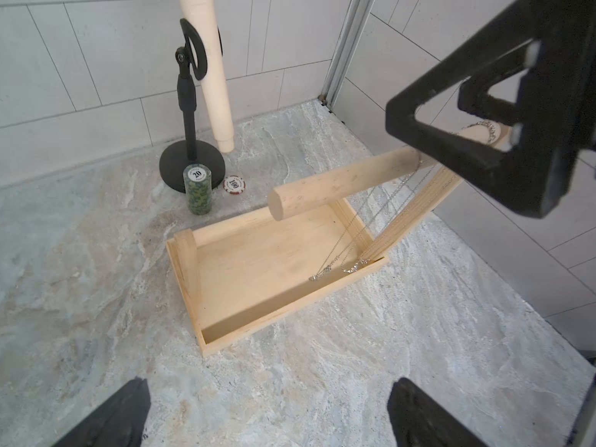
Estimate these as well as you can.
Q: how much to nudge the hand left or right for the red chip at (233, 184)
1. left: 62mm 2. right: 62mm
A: 1. left: 62mm
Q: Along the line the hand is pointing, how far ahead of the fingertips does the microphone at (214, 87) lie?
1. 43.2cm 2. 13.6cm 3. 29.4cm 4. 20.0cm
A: 3. 29.4cm
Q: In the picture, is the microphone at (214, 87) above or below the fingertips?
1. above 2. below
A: 1. above
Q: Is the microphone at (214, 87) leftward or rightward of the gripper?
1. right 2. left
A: 2. left
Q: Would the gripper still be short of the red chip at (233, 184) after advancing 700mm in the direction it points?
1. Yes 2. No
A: 2. No
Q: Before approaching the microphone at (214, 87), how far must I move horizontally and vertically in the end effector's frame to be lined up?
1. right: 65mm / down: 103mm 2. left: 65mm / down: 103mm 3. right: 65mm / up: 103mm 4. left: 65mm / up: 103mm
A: 4. left: 65mm / up: 103mm
